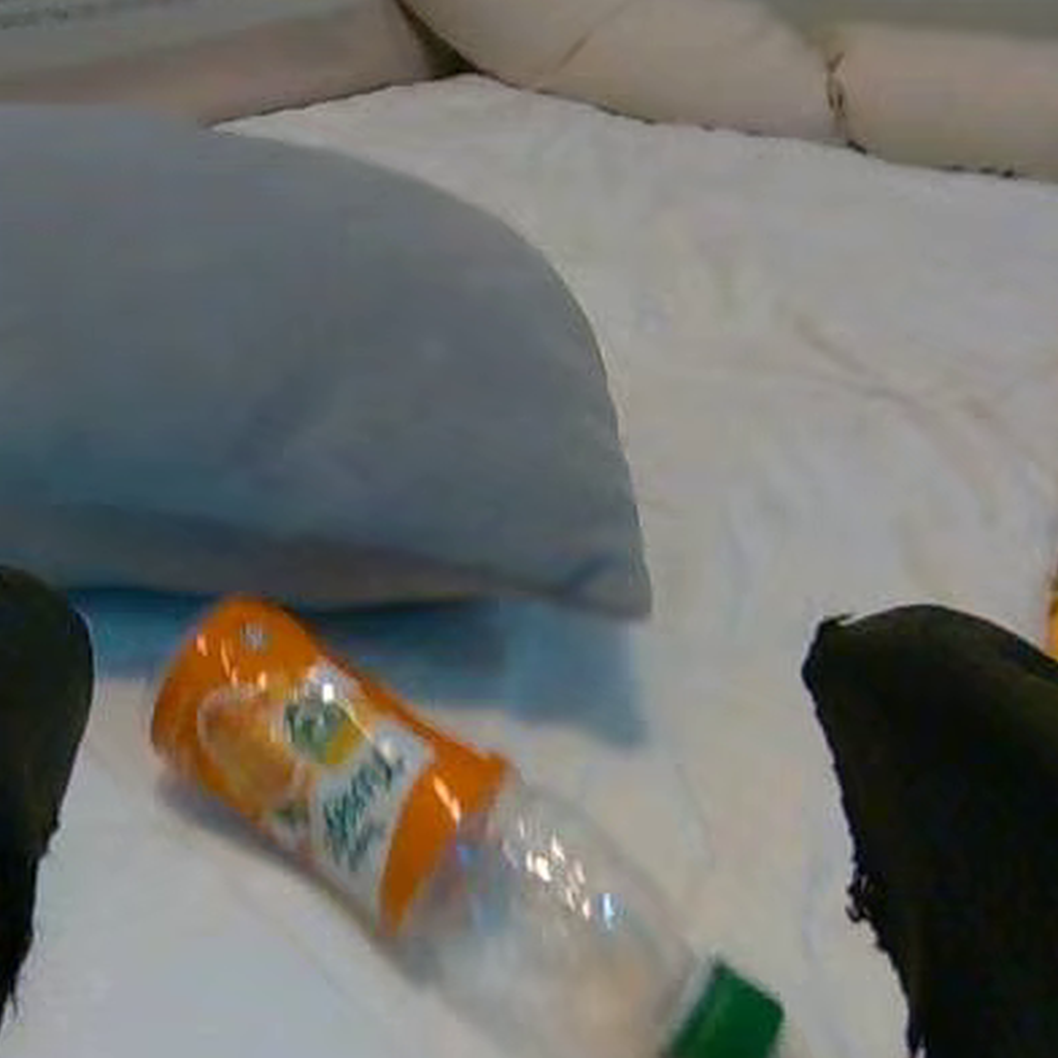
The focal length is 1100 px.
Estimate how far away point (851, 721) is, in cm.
9.6
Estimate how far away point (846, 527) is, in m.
0.481
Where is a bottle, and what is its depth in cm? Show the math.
Pixel: (473, 870)
Edge pixels: (398, 947), (534, 787)
Apparent span = sqrt((534 - 398)^2 + (947 - 787)^2) = 210 px
Physical span ≈ 5.7 cm
Depth = focal length * physical span / apparent span = 1100 * 5.7 / 210 = 29.9 cm
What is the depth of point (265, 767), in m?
0.299
